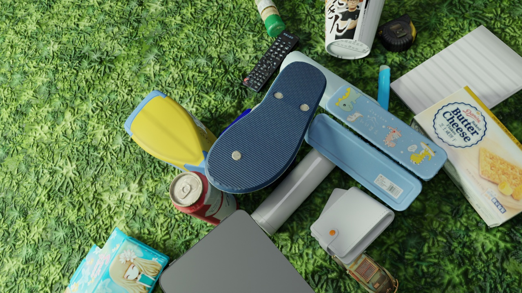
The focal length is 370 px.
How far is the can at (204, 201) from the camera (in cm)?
63.8
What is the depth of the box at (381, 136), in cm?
60.9
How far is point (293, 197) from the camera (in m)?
0.64
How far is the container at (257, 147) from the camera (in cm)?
69.7
